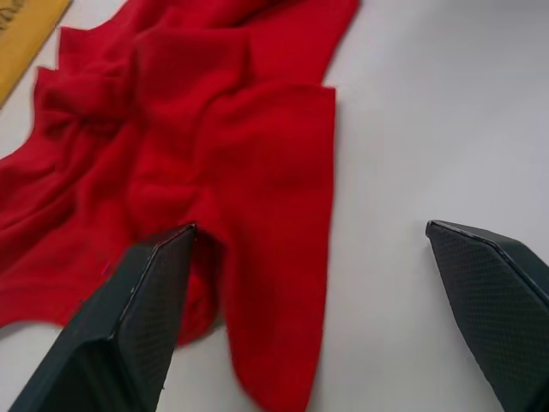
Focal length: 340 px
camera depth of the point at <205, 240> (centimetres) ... 11
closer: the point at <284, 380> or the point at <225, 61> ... point at <284, 380>
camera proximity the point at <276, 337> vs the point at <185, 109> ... point at <276, 337>
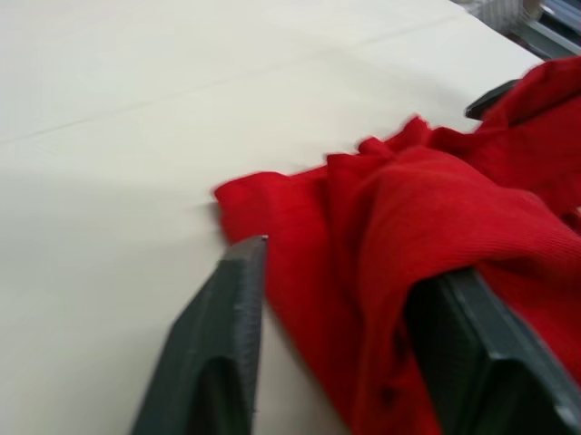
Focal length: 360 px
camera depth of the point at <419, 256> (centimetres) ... 7
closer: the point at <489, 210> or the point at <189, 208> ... point at <489, 210>
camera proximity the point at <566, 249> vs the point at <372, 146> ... point at <566, 249>
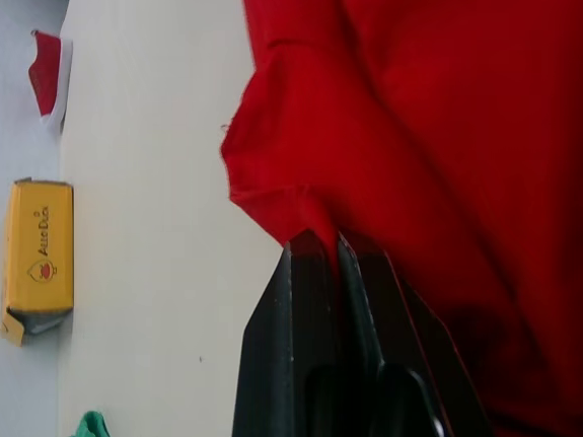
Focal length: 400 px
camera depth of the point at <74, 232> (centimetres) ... 55
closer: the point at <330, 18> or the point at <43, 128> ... point at <330, 18>
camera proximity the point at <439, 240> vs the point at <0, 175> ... point at <439, 240>
